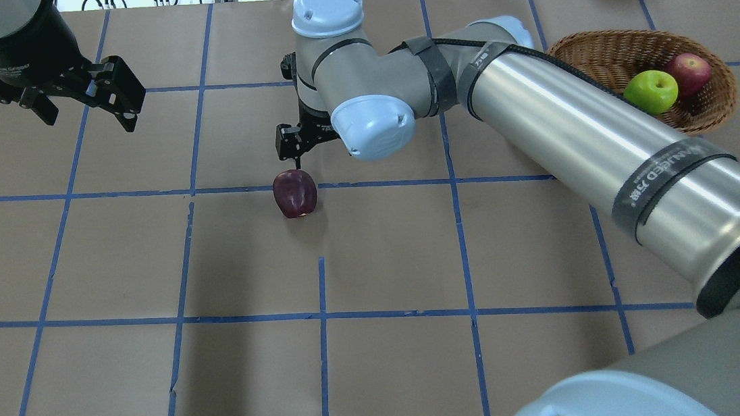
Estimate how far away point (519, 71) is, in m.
0.418
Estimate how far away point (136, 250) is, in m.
0.854
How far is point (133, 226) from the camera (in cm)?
87.0
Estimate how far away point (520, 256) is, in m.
0.808
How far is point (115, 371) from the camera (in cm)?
76.7
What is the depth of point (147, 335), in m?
0.789
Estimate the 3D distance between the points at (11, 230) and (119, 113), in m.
0.558
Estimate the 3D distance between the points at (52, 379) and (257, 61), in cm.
70.7
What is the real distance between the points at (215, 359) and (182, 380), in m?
0.059
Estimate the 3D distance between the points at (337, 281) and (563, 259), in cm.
38.6
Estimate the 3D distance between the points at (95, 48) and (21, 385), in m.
0.697
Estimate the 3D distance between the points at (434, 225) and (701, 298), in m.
0.564
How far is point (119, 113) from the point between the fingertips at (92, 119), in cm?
6.6
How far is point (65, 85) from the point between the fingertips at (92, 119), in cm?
9.2
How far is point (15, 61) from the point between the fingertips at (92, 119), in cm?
15.1
